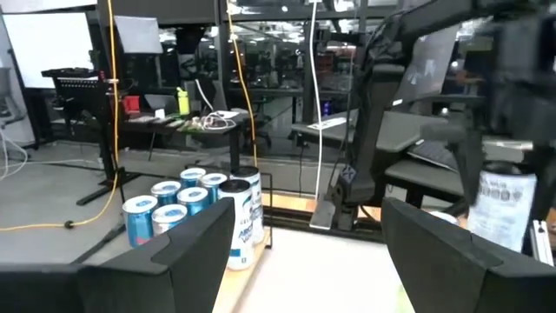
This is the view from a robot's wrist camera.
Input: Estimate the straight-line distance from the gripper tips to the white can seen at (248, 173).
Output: About 420 mm.
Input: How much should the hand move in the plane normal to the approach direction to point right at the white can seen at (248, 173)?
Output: 72 mm to the left; 148 mm down.
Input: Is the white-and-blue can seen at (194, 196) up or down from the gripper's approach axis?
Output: Down.
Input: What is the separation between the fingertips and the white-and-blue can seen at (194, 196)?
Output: About 407 mm.
